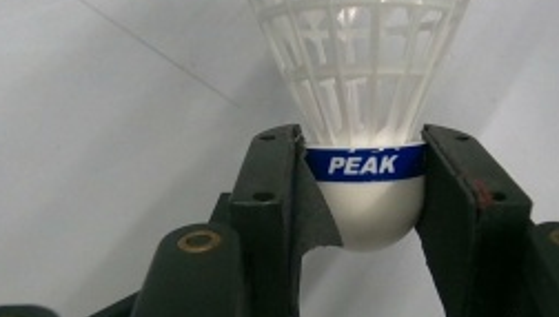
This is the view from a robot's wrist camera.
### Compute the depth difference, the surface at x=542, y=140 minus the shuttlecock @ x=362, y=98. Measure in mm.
68 mm

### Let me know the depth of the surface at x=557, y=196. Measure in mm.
142 mm

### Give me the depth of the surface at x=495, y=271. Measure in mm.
72 mm

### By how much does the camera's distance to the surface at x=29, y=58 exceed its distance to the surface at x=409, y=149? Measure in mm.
57 mm

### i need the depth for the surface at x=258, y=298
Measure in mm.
82 mm

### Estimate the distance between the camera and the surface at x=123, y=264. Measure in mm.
128 mm

